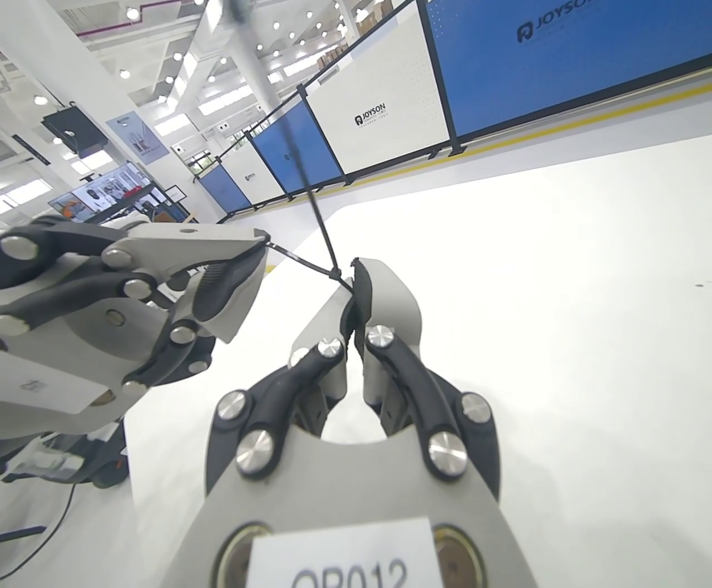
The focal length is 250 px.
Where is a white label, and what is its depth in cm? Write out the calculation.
Position in the image: (394, 554)
Endpoints: (251, 552), (435, 552)
Size in the image = 435 - 251 = 184 px
True size: about 3.3 cm
Distance = focal length * true size / size in the image = 250 * 3.3 / 184 = 4.5 cm
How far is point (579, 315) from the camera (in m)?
0.193
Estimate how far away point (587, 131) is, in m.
1.416
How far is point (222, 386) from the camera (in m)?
0.326
